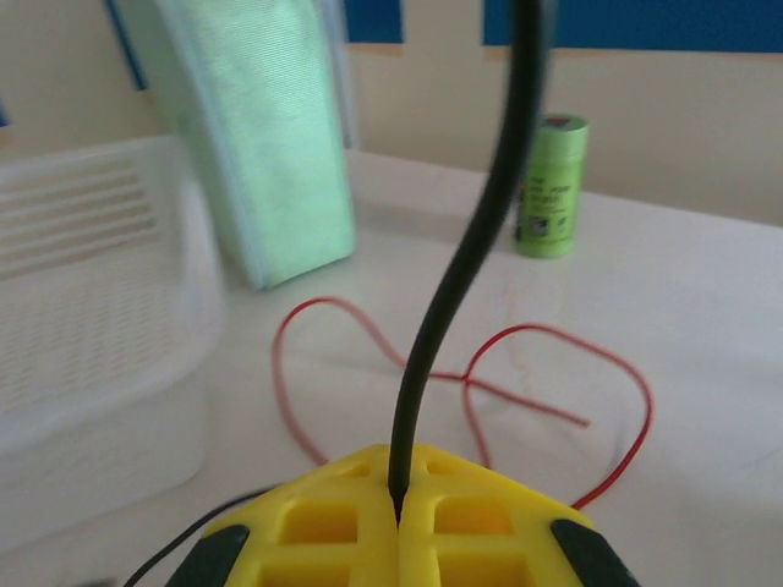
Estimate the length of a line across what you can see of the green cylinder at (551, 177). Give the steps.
Real span ≈ 11.3 cm
Opposite edges: (541, 257), (560, 114)
Span in pixels = √((560 - 541)² + (257 - 114)²) = 144 px
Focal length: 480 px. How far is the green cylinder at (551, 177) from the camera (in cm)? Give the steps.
Distance = focal length · real span / span in pixels = 480 · 11.3 / 144 = 37.7 cm
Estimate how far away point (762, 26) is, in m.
0.40
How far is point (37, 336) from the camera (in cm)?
36.4
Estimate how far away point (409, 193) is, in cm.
53.3
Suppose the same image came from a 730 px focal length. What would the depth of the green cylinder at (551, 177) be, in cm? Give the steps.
Distance = focal length · real span / span in pixels = 730 · 11.3 / 144 = 57.3 cm
